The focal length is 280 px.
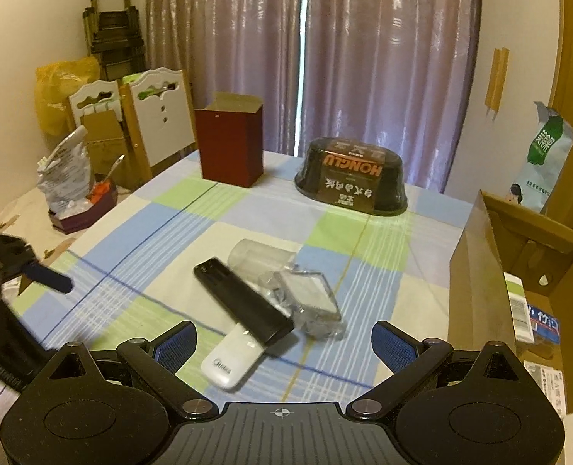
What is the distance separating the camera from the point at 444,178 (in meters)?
1.27

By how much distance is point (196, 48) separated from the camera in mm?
1379

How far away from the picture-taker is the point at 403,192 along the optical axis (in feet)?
1.59

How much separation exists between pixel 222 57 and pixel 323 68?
55.2 cm

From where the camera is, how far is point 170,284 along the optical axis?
0.34 meters

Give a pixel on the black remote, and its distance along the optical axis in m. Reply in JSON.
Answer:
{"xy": [244, 301], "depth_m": 0.292}

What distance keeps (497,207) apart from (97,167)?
1.33m

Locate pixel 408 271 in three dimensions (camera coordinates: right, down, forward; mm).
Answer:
(166, 52, 368)

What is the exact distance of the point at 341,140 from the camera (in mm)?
497

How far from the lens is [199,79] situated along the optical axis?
1.47m

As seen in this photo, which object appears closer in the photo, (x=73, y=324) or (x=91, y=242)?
(x=73, y=324)

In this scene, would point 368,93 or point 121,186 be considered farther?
point 368,93

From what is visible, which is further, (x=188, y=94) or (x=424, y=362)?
(x=188, y=94)

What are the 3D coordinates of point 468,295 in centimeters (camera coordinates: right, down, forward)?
(19.4, 6.3, 25.9)

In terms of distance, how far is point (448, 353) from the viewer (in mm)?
73

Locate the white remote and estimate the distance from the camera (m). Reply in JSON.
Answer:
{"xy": [231, 361], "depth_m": 0.247}

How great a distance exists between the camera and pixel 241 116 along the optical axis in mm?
440

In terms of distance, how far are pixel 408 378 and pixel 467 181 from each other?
3.672ft

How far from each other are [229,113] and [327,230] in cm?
24.7
